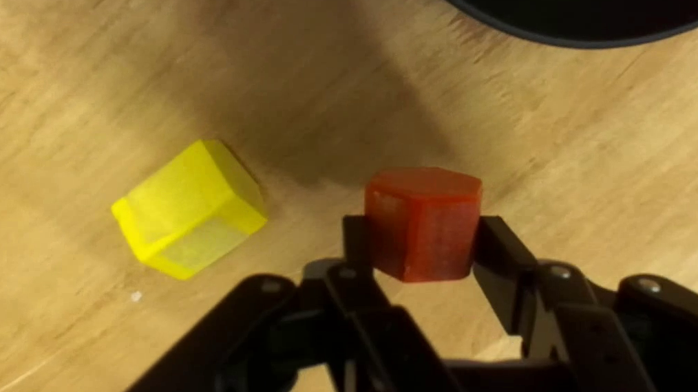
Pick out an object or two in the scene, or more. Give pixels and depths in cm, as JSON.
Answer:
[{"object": "red block", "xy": [423, 226], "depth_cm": 15.1}, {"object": "yellow block", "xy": [186, 208], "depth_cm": 16.8}, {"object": "bowl", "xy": [593, 3], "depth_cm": 16.3}, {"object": "table", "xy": [34, 329], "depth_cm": 21.4}]

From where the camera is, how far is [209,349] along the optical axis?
0.311ft

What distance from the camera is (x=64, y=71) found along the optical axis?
178 millimetres

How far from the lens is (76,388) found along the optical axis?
230 millimetres

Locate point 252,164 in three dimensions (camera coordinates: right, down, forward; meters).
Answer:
(-0.039, -0.013, 0.204)

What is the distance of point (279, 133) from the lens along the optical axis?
201 mm

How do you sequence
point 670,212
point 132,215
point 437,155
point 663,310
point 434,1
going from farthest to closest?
point 670,212 → point 437,155 → point 434,1 → point 132,215 → point 663,310

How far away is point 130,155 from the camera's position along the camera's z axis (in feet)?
0.634

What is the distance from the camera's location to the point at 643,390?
0.260ft

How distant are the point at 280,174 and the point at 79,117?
7.7 cm

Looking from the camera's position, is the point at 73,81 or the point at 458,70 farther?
the point at 458,70

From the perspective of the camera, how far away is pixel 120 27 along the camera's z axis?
0.577ft

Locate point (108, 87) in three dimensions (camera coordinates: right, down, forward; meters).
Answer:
(-0.087, -0.039, 0.183)

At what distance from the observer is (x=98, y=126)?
18.7 centimetres

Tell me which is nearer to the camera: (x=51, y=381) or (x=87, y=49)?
(x=87, y=49)

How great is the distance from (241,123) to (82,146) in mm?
60

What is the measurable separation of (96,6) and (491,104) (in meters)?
0.153

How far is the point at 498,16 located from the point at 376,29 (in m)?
0.065
